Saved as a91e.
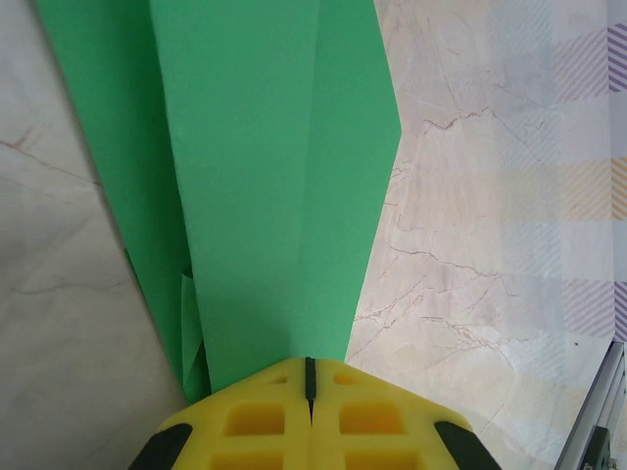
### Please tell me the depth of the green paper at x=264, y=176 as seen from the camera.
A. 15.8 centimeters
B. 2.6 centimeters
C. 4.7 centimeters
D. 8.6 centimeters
D

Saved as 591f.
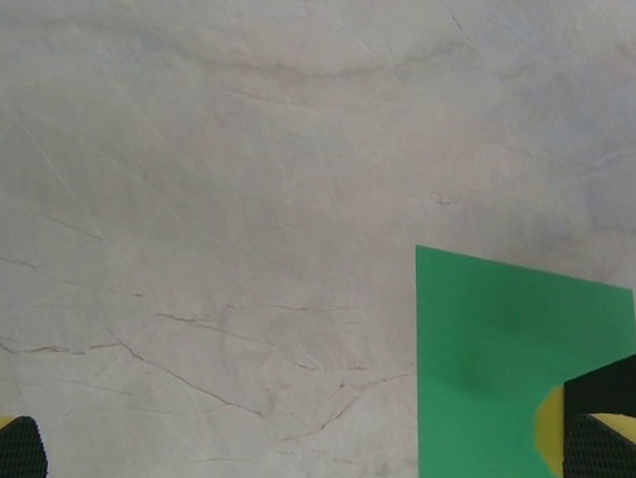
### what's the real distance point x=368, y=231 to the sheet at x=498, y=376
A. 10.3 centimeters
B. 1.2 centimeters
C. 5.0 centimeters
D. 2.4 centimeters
A

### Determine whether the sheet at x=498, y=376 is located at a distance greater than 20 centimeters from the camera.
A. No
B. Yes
B

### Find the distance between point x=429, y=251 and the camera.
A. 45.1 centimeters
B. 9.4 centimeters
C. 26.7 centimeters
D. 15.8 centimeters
C

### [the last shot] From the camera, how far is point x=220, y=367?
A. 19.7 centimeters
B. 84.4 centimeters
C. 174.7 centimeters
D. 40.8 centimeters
A

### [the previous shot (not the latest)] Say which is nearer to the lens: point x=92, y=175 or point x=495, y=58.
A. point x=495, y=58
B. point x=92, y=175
B

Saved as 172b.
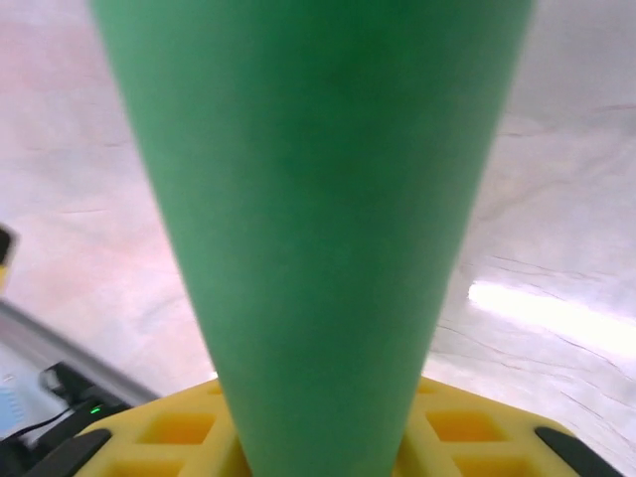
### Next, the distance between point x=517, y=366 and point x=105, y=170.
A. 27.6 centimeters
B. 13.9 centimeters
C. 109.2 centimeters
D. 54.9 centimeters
A

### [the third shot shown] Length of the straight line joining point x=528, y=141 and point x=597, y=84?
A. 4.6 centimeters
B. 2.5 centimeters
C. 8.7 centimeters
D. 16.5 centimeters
B

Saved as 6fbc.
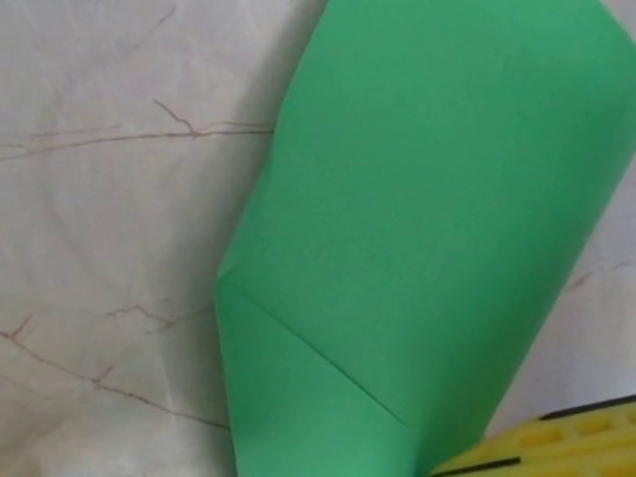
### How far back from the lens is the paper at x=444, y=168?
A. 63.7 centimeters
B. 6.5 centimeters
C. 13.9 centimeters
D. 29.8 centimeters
C

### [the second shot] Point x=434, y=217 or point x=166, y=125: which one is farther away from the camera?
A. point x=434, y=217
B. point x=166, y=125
A

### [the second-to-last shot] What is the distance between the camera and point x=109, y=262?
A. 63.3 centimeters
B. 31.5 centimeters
B

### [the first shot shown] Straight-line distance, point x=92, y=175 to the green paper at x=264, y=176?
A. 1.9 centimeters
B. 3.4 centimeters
B

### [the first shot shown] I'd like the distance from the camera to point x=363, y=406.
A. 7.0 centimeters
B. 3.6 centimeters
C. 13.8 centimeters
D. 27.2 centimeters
A

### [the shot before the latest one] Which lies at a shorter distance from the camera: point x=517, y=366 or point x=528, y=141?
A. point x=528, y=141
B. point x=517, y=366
A

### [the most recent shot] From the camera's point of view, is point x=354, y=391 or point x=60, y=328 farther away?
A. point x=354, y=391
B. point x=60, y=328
A

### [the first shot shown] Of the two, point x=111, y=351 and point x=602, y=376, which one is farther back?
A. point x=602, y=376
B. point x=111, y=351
A

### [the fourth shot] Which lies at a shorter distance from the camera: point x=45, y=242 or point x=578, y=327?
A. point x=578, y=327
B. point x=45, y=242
B

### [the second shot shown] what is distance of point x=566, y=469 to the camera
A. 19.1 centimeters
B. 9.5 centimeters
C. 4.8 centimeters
B

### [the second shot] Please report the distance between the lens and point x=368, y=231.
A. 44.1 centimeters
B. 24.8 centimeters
B

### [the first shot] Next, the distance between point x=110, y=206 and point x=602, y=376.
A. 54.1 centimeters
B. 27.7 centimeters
A

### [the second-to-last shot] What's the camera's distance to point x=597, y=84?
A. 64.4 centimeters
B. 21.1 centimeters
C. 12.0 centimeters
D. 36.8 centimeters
C

